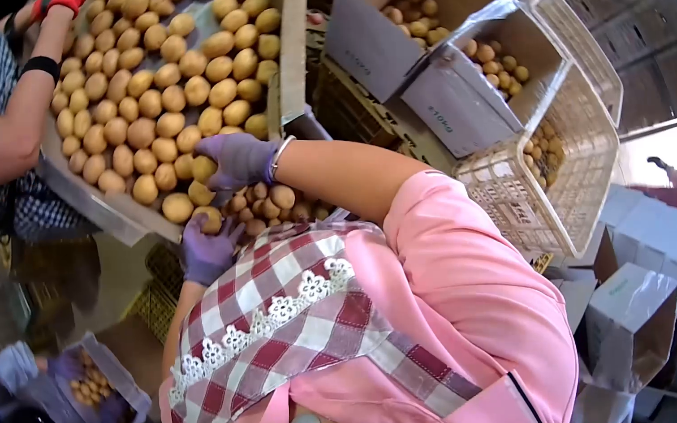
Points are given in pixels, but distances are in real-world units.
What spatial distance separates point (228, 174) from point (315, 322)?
0.238 metres

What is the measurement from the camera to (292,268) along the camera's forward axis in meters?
0.235

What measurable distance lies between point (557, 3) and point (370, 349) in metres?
1.363

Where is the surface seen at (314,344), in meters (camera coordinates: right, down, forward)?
(-0.018, 0.094, 0.179)

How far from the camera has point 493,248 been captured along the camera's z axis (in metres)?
0.197

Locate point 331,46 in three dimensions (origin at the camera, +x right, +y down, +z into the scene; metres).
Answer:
(-0.026, -0.445, 0.656)

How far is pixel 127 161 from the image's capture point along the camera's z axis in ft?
1.237

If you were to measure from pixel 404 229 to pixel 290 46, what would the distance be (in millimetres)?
332

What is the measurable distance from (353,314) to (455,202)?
13.2 centimetres

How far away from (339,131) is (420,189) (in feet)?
2.875

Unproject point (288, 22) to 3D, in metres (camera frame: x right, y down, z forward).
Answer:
(-0.087, -0.301, 0.365)

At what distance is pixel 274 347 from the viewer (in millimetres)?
186

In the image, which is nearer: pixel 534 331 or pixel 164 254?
pixel 534 331

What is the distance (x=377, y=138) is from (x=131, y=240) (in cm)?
74.3

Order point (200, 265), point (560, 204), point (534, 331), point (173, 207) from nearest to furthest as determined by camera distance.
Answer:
point (534, 331) → point (200, 265) → point (173, 207) → point (560, 204)

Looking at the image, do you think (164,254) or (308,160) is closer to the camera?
(308,160)

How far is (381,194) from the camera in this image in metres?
0.293

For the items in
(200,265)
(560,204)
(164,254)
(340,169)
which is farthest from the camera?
(164,254)

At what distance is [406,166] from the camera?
284 mm

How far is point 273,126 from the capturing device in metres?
0.410

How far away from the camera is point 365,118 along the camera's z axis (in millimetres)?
814

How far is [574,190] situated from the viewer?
66.8 centimetres

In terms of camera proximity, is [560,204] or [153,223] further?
[560,204]
